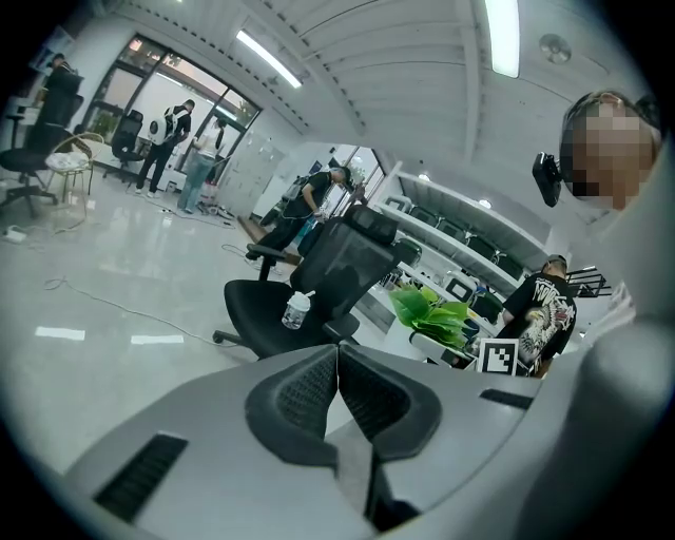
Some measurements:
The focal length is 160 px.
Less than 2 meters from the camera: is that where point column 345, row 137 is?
No

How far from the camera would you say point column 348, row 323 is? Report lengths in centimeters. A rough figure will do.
59 centimeters

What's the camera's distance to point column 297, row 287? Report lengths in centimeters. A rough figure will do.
99 centimeters

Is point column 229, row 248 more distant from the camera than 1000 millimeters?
Yes

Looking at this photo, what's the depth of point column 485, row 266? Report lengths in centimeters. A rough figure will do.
112 centimeters

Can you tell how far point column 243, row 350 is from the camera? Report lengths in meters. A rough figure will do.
0.92 meters

